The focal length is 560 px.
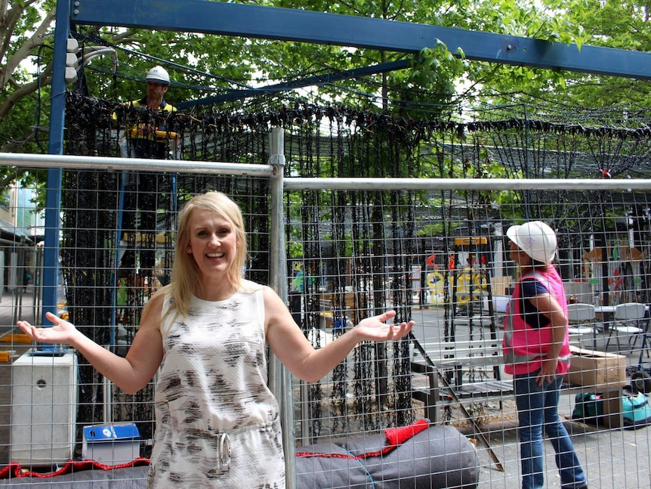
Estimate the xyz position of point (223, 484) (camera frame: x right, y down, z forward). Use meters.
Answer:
(-0.33, 0.79, 1.84)

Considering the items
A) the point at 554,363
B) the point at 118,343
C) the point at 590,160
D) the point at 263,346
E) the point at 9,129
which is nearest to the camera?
the point at 263,346

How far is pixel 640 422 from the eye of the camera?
5.68 metres

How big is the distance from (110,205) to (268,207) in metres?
1.61

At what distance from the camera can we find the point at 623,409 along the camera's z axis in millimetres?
5629

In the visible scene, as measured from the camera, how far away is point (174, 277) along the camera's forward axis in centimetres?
206

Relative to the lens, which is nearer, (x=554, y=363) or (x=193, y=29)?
(x=554, y=363)

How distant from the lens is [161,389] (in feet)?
6.34

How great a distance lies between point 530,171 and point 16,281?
5922 millimetres

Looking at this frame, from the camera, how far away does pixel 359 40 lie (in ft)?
18.3

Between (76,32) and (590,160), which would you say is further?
(590,160)

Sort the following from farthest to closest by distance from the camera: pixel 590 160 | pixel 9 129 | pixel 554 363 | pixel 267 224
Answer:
pixel 9 129 > pixel 590 160 > pixel 267 224 > pixel 554 363

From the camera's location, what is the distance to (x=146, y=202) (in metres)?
4.90

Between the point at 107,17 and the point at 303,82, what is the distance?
2.56m

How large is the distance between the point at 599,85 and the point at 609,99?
46 centimetres

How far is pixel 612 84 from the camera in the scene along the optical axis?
13.6m

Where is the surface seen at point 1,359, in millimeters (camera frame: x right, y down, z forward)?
(-5717, 2023, 9844)

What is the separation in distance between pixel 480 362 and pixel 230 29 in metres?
3.86

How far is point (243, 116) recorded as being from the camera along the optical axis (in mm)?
4871

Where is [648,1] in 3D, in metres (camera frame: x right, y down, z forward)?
(8.24, -6.21, 14.26)

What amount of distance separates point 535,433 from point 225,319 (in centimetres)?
226

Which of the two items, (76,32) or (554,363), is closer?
(554,363)

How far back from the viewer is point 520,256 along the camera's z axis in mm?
3518
